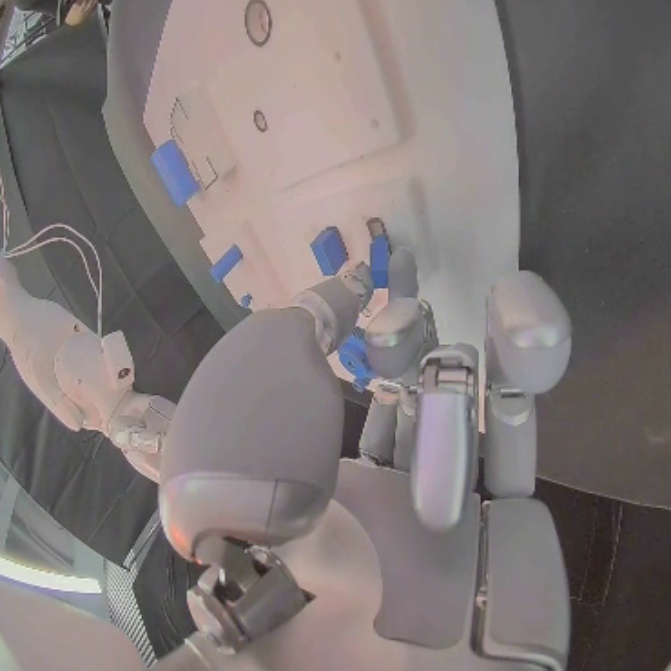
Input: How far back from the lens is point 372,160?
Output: ~11.7 cm.
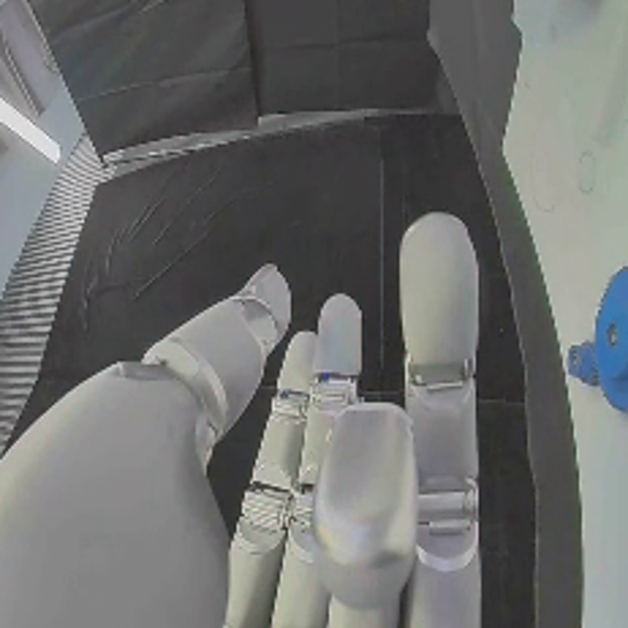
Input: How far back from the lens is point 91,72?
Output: ~115.3 cm.
